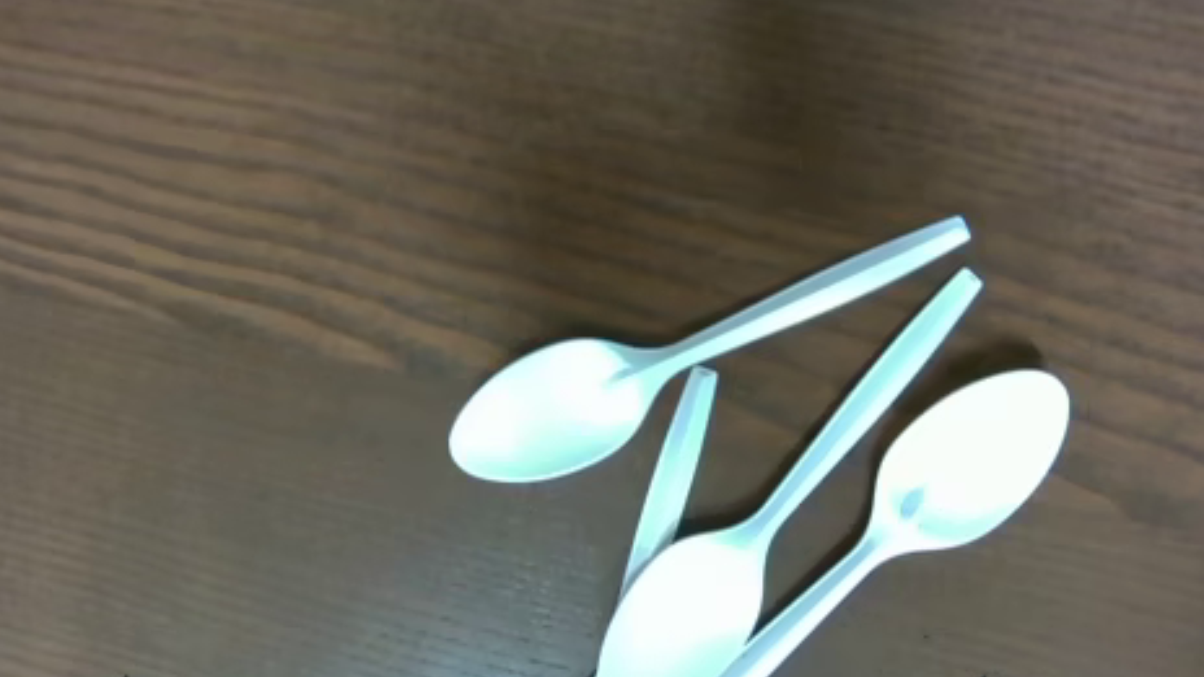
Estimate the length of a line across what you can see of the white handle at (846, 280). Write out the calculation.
Actual size: about 10.5 cm
Opposite edges: (651, 370), (967, 226)
Apparent size = sqrt((967 - 651)^2 + (370 - 226)^2) = 347 px
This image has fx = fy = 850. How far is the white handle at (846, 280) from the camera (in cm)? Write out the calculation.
Depth = focal length * actual size / apparent size = 850 * 10.5 / 347 = 25.7 cm
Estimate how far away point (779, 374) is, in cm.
25.5
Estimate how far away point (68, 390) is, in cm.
27.2
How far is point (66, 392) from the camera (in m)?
0.27
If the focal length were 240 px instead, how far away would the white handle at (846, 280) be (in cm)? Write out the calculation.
Depth = focal length * actual size / apparent size = 240 * 10.5 / 347 = 7.3 cm
